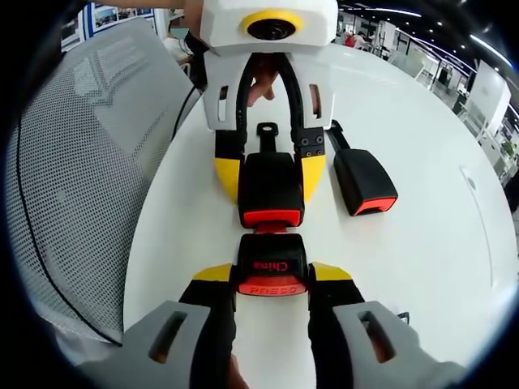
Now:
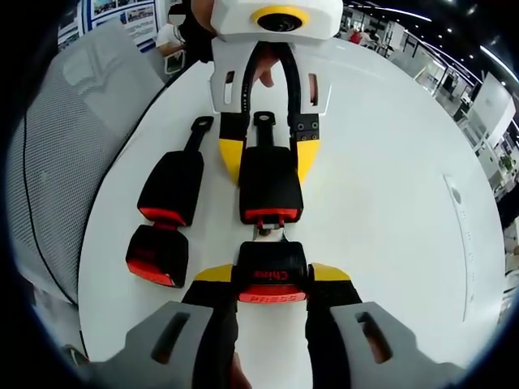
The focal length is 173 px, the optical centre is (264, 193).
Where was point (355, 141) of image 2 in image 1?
[393, 141]
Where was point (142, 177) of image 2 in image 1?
[208, 181]
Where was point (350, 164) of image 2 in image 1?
[395, 161]
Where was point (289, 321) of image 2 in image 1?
[389, 294]
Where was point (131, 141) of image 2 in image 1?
[177, 144]
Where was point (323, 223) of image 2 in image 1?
[392, 209]
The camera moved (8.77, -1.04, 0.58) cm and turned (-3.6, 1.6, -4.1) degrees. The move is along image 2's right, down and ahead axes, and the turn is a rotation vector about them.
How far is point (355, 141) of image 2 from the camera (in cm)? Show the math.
In image 1: (393, 141)
Lens distortion: too large to triangulate
Depth by eye ≈ 22.2 cm
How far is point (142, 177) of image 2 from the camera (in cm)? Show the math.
In image 1: (208, 181)
Lens distortion: too large to triangulate
Depth by eye ≈ 17.7 cm
